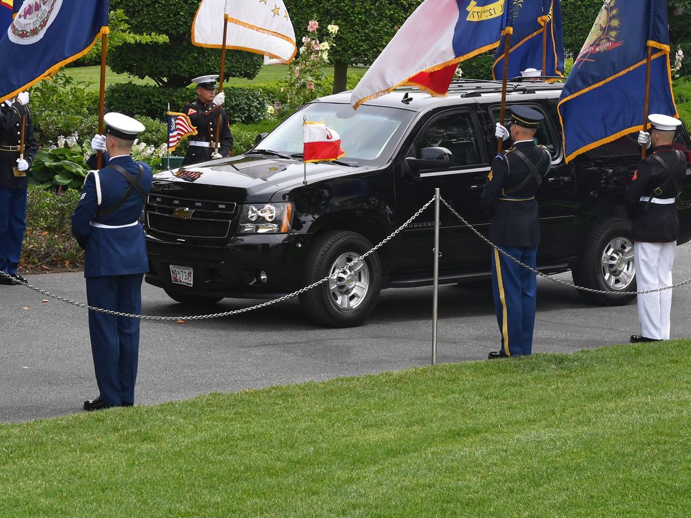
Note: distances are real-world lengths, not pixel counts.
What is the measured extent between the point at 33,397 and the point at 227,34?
11.9 meters

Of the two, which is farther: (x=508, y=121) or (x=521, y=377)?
(x=508, y=121)

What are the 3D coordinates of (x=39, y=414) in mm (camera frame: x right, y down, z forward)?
(-1901, 963, 14581)

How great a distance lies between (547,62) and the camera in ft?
88.6

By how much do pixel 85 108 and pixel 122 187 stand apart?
20094mm

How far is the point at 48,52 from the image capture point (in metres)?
16.0

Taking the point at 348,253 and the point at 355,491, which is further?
the point at 348,253

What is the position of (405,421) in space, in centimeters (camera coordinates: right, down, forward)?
(34, 93, 1352)

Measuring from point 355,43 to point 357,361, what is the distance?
37.3m

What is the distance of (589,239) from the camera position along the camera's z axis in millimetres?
22913

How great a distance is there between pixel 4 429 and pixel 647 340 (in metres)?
7.59

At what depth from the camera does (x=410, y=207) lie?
2077 centimetres

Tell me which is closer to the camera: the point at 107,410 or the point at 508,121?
the point at 107,410

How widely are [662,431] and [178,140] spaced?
13.8 m

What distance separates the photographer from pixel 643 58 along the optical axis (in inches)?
751

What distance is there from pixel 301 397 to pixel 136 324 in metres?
1.14

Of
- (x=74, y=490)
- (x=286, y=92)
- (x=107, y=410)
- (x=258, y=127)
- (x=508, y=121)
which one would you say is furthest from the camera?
(x=258, y=127)

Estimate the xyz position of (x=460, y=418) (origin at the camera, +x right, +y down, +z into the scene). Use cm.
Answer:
(67, 93, 1367)

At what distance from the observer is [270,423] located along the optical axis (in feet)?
44.0

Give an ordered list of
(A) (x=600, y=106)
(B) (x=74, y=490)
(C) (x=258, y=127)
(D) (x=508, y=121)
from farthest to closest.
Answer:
(C) (x=258, y=127), (D) (x=508, y=121), (A) (x=600, y=106), (B) (x=74, y=490)

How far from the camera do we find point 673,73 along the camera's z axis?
7765cm

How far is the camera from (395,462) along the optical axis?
471 inches

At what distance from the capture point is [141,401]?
15.3 metres
